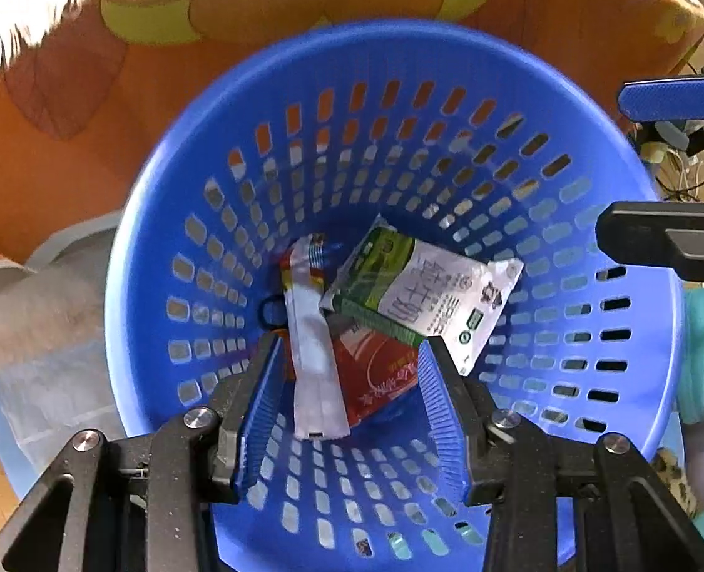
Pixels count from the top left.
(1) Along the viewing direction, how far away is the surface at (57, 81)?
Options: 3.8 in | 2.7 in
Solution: 3.8 in
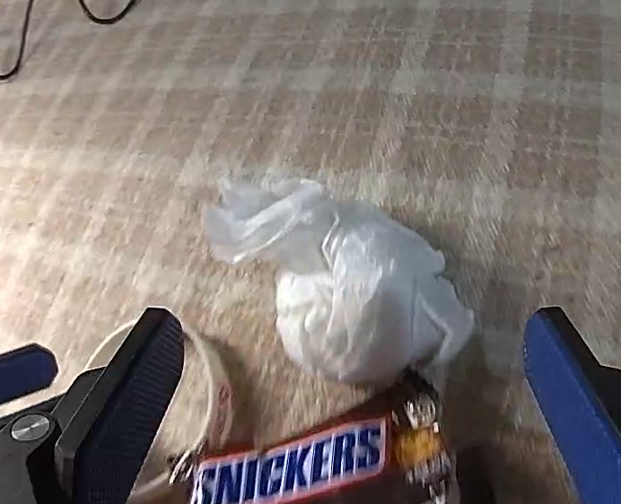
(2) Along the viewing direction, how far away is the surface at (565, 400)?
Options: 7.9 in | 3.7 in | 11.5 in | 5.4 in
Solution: 3.7 in
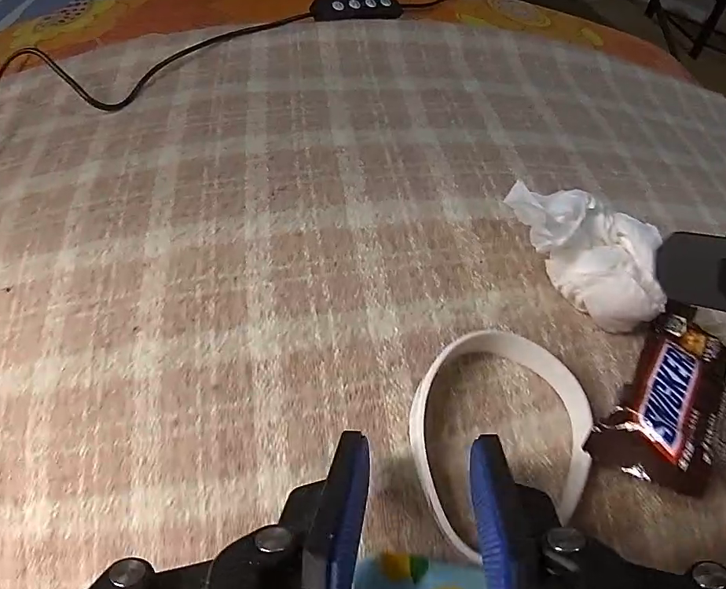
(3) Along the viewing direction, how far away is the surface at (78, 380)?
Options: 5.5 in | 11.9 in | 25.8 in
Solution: 5.5 in
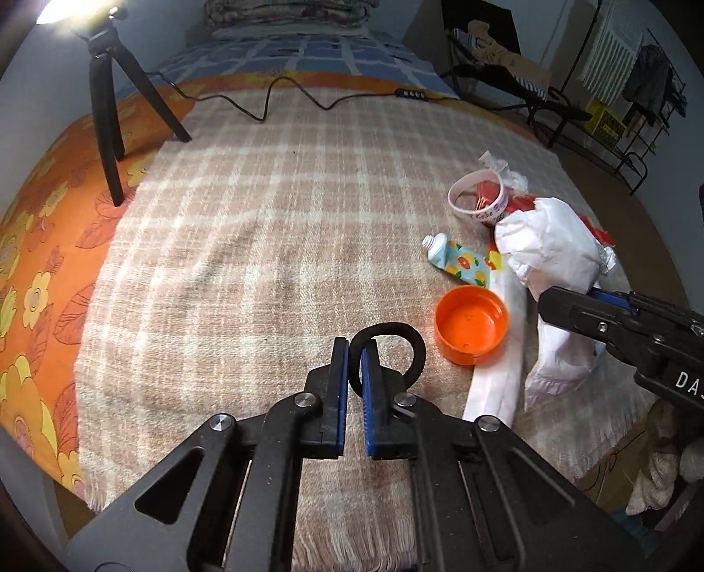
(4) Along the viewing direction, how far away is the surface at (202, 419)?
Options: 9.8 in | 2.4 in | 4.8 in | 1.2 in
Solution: 4.8 in
